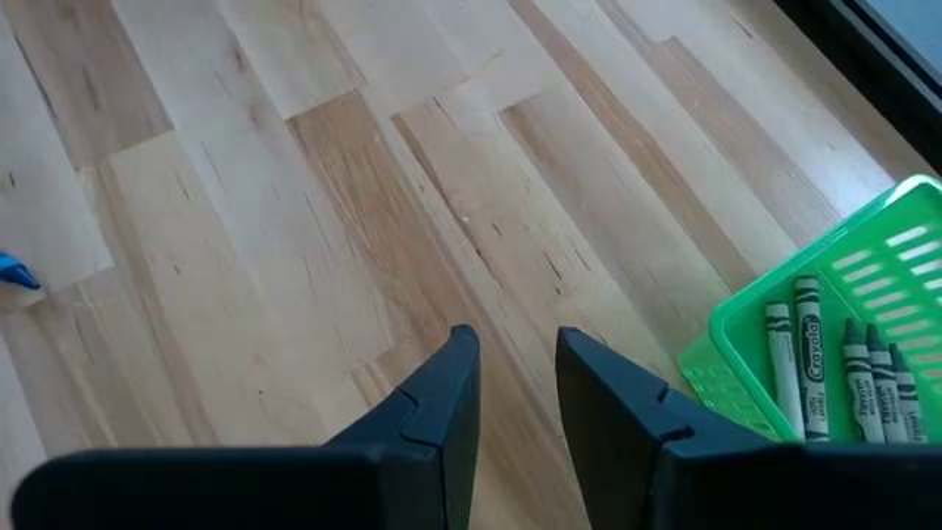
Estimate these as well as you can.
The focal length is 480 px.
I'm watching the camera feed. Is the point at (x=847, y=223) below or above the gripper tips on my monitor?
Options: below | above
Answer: above
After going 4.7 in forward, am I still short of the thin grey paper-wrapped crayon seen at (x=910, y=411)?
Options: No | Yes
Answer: No
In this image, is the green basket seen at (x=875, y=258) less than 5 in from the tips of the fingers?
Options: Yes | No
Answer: No
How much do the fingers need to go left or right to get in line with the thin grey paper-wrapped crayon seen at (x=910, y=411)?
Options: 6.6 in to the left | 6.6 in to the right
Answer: 6.6 in to the right
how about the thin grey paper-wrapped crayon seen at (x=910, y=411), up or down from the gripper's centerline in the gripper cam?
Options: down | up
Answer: down
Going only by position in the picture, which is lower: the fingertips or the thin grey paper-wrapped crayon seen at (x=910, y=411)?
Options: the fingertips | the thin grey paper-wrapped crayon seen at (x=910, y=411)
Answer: the thin grey paper-wrapped crayon seen at (x=910, y=411)
